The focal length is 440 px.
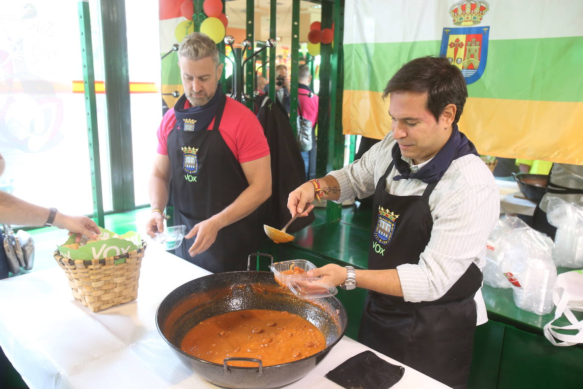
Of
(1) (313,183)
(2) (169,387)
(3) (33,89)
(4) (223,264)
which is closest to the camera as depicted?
(2) (169,387)

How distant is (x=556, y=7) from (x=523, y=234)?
1.19m

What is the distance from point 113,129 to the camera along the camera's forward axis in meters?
4.46

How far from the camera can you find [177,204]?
2502 millimetres

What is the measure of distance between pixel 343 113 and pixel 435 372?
2.12 metres

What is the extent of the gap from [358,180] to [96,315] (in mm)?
1163

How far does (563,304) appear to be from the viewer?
1854 millimetres

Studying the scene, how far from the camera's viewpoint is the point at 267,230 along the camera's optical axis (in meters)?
1.75

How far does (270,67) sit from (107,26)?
2.01 metres

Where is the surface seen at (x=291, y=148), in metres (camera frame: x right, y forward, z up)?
(0.00, 2.81, 0.30)

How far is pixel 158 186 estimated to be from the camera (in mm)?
2453

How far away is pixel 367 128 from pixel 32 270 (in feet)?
8.43

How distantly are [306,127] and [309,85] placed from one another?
1136 millimetres

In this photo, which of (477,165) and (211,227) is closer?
(477,165)

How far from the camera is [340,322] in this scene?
4.41 feet

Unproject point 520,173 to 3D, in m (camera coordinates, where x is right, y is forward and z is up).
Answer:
(1.98, 3.79, 0.18)

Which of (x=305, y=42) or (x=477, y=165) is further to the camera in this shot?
(x=305, y=42)

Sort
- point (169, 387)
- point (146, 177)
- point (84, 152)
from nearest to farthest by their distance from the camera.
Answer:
point (169, 387) < point (84, 152) < point (146, 177)

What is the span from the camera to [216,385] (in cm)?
123

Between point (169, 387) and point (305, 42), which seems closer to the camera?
point (169, 387)

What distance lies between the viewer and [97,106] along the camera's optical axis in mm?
4383

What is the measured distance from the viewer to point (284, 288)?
160cm

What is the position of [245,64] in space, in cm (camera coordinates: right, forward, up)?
(-34, 320, 95)
